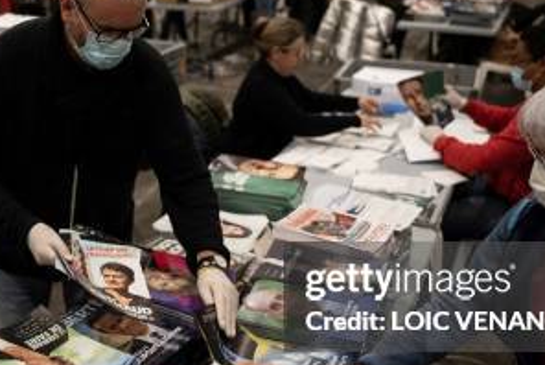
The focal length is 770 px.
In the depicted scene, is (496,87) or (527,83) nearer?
(527,83)

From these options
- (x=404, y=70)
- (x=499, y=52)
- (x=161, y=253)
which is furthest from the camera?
(x=499, y=52)

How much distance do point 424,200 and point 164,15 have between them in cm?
630

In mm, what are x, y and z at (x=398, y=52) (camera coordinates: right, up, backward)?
(1185, 1237, -7476)

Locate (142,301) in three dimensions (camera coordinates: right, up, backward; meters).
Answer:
(-0.28, -0.26, -1.64)

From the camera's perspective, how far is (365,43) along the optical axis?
5.82 m

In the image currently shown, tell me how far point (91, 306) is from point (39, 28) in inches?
27.5

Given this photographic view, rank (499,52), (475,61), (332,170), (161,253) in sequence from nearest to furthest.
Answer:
(161,253)
(332,170)
(499,52)
(475,61)

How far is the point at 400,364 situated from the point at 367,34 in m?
4.49

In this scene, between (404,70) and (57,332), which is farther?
(404,70)

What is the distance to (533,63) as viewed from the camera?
3.51 meters

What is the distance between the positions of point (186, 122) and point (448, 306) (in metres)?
0.79

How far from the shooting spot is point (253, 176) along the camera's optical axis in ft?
9.37

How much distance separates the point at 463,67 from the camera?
4747mm

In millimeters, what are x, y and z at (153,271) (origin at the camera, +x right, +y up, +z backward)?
(-274, -206, -1754)

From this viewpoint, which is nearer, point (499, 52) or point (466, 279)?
point (466, 279)

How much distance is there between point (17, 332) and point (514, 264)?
3.43 ft

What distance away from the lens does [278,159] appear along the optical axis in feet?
11.0

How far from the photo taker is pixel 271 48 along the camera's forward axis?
3.48 m

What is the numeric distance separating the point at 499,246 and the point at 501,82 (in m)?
4.24

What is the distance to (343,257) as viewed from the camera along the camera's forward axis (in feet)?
7.07

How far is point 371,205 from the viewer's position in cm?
264

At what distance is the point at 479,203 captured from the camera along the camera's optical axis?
3.37m
